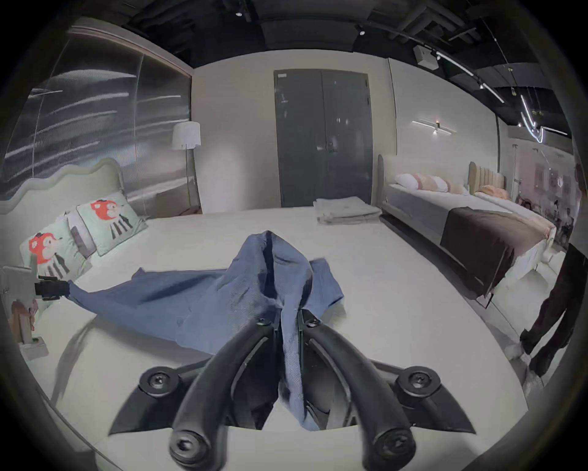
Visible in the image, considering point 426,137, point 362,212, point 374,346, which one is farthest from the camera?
point 426,137

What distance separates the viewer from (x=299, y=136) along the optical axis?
88.46 inches

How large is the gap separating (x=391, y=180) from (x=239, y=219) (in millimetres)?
2279

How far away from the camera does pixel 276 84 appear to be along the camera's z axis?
1.91 m

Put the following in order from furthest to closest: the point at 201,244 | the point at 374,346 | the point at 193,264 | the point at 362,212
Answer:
the point at 362,212, the point at 201,244, the point at 193,264, the point at 374,346

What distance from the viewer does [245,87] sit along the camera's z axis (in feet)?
6.28

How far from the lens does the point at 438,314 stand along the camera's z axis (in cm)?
25.5

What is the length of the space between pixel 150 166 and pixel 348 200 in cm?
211.2

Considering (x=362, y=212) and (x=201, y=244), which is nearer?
(x=201, y=244)

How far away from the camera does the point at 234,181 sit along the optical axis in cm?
249.0

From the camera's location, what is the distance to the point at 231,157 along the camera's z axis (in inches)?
92.40

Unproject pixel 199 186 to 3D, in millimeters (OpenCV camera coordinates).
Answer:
(-1541, -809, 2508)

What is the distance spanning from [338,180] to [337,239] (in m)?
2.14

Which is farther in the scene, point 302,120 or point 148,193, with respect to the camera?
point 302,120

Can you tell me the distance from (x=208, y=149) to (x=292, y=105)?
1.44 m

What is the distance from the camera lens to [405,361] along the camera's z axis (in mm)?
190

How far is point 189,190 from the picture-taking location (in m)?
2.29

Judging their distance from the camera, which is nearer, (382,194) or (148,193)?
(148,193)

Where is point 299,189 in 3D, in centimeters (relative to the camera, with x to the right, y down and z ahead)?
(8.5, -70.5, 256.3)

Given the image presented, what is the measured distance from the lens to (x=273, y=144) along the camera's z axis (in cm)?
229.2

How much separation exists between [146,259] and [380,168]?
2.81 meters

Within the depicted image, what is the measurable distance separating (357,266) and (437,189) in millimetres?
2430

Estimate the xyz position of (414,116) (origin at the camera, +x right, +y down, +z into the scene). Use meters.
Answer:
(1.996, -1.986, 1.962)
